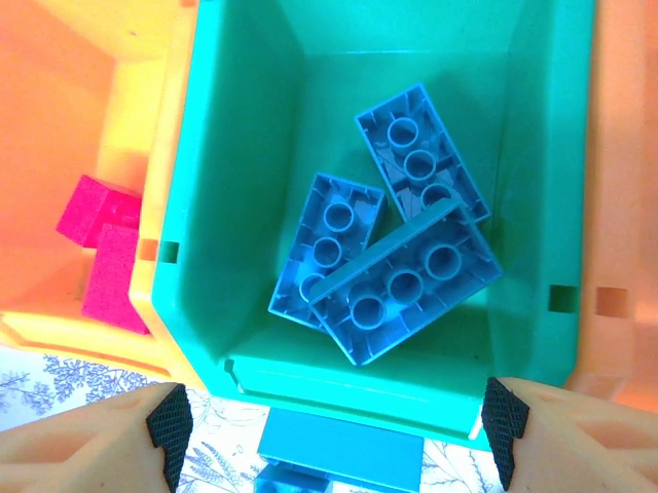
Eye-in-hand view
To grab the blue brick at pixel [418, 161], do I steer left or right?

right

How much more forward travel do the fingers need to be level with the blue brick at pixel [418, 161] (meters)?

about 0.097 m

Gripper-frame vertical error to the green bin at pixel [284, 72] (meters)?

up by 0.066 m

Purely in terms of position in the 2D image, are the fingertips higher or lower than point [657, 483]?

higher

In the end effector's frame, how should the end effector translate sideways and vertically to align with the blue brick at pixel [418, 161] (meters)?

right by 0.036 m and up by 0.033 m

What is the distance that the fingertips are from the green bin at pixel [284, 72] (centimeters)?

about 14.8 cm

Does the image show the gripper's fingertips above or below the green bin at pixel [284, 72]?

below

